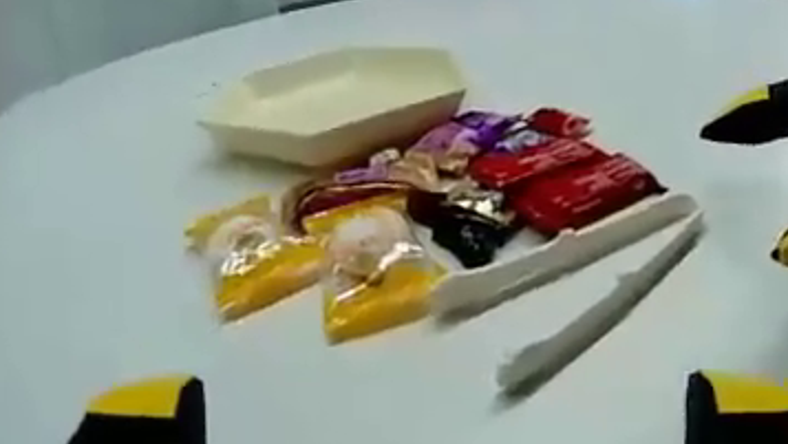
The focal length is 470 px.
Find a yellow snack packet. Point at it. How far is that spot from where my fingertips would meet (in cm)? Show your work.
Where the fingertips would meet: pixel (429, 355), depth ≈ 12.4 cm
Yellow snack packet: pixel (378, 272), depth ≈ 18.5 cm
Forward = object depth − fingertip depth = 18.5 − 12.4 = 6.1 cm
Right of the fingertips ≈ -2.2 cm
Down from the fingertips ≈ -1.1 cm
Straight-line distance = √(forward² + right² + down²) = √(6.1² + (-2.2)² + (-1.1)²) = 6.6 cm
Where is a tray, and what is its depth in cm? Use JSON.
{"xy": [325, 109], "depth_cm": 38.8}
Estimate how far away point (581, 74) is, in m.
0.443
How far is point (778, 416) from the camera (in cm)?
6.8
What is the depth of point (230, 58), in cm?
66.6
